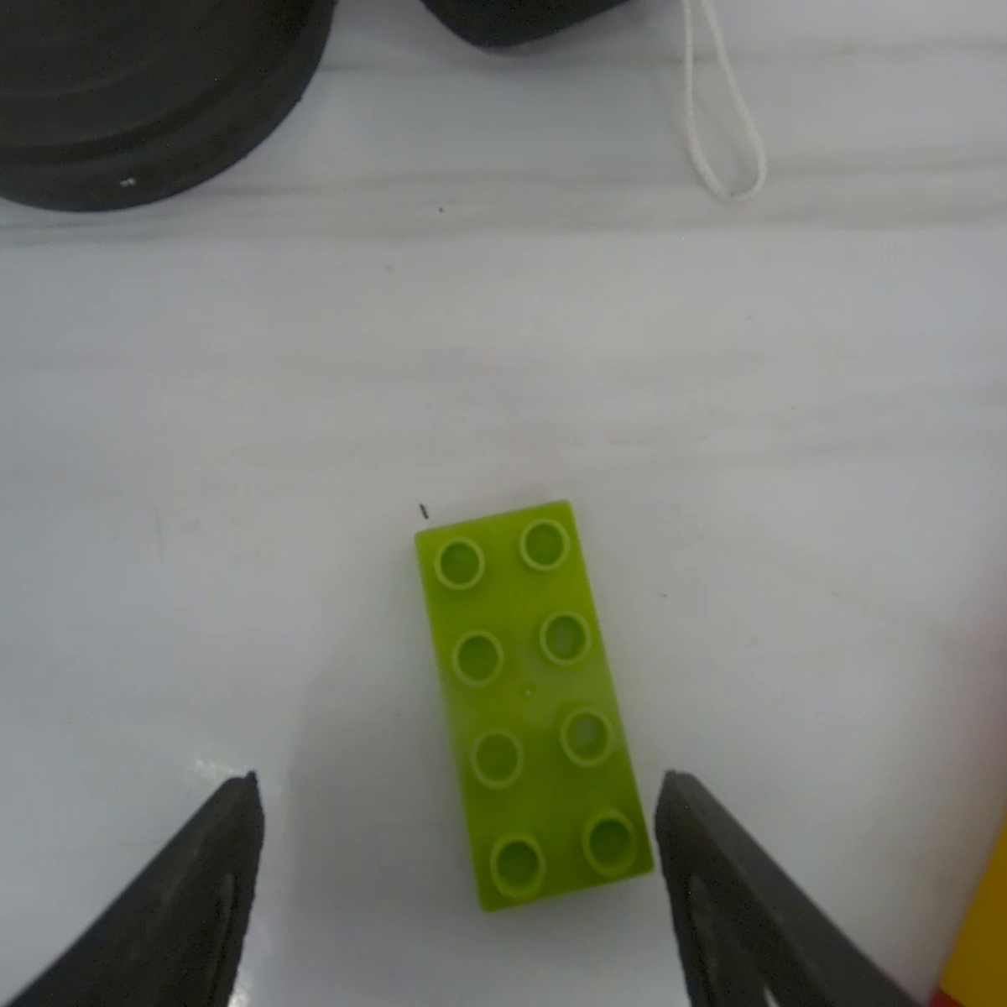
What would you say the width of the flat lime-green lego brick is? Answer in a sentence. The flat lime-green lego brick has a width of 1.2in.
